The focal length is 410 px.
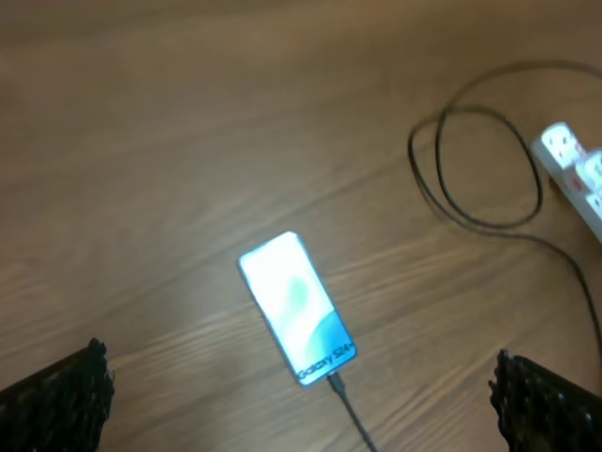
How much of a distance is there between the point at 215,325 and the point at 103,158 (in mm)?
226

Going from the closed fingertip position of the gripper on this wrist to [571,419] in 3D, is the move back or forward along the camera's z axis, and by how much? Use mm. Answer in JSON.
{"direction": "back", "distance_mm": 27}

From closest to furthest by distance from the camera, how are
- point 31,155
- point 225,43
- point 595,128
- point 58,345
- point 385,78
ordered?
point 58,345 → point 31,155 → point 225,43 → point 385,78 → point 595,128

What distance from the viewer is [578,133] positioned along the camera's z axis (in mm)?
642

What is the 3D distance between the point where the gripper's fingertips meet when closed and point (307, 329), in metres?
0.37

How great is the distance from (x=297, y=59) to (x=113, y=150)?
10.53 inches

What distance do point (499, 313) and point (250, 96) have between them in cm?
42.8

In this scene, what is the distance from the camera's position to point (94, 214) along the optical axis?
44.3cm

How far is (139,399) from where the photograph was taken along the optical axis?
15.98 inches

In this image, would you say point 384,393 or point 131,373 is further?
point 384,393

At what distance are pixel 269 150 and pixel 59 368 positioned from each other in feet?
1.47

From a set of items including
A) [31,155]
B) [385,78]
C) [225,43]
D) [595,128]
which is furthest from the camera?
[595,128]

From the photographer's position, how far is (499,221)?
22.09 inches

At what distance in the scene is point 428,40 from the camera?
619 mm

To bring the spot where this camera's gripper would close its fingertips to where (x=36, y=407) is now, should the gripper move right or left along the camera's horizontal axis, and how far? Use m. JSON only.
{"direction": "left", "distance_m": 0.046}

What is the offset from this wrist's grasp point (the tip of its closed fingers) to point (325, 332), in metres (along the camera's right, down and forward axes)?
(0.027, 0.085, 0.363)

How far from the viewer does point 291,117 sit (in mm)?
530

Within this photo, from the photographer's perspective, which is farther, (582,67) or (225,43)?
(582,67)

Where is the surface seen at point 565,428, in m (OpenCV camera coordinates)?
(0.047, 0.036, 0.071)

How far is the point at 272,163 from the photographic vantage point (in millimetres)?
506

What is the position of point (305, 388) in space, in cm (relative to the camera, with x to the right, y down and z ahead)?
(0.5, 17.8, 44.5)

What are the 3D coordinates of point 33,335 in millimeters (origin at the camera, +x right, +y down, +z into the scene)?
(-263, 108, 400)

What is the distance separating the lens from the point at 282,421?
431 mm

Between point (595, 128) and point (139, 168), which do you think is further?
point (595, 128)

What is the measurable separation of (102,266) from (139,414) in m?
0.15

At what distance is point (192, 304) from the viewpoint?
0.44 metres

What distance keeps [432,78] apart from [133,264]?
1.586 feet
